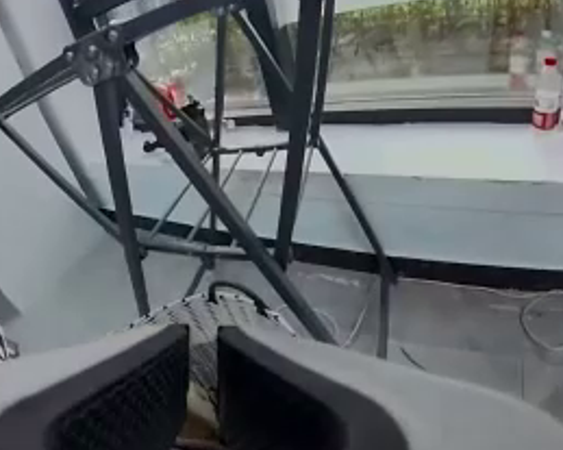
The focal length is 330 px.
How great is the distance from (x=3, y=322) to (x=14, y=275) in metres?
0.247

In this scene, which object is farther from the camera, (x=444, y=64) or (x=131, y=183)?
(x=131, y=183)

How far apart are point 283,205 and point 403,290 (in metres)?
0.757

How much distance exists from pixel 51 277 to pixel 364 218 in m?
1.339

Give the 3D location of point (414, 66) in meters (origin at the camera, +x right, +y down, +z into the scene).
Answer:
(0.443, -0.486, 0.978)

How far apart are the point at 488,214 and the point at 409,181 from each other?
0.219 m

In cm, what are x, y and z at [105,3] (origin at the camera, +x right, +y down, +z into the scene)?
(-70.4, -92.7, 104.3)

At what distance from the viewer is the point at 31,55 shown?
100.0 centimetres

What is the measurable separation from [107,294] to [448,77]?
147.0cm

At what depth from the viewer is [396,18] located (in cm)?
88.8

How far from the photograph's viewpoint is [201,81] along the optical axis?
4.258ft

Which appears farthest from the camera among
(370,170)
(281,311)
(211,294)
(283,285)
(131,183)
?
(131,183)

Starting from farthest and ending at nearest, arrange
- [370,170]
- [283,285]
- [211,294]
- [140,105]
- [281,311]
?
1. [281,311]
2. [370,170]
3. [211,294]
4. [283,285]
5. [140,105]

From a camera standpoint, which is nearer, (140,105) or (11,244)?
(140,105)

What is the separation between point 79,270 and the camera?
1.345 meters

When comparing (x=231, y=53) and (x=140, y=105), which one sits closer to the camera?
(x=140, y=105)

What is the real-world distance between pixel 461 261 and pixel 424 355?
279mm

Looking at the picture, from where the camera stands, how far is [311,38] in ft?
0.890

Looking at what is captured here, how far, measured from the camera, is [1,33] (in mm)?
858

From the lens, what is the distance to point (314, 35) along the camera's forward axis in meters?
0.270

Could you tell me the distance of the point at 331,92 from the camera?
1141mm

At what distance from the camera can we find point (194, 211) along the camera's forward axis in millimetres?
1259

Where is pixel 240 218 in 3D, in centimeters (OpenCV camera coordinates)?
(-5.3, -0.8, 42.5)
